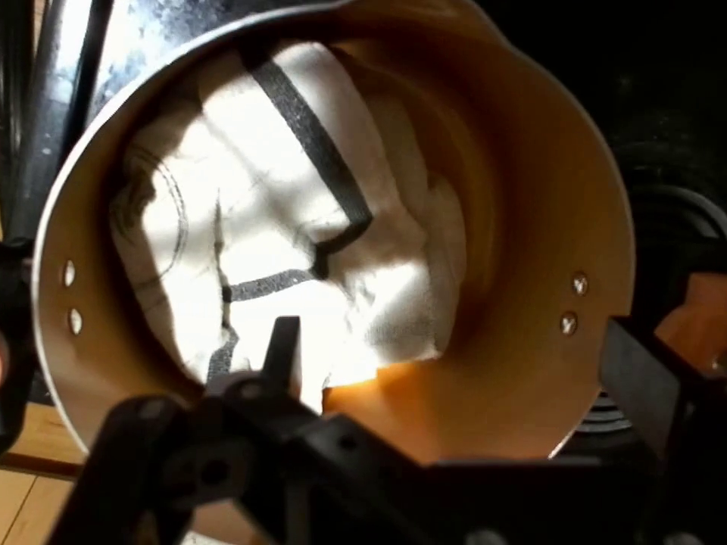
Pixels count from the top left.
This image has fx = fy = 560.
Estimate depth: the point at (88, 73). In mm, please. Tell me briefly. Maybe 282 mm.
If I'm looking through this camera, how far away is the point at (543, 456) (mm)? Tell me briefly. 246 mm.
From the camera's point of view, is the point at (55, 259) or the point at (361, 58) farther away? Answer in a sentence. The more distant is the point at (361, 58).
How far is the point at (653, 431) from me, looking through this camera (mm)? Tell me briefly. Estimated at 136 mm.
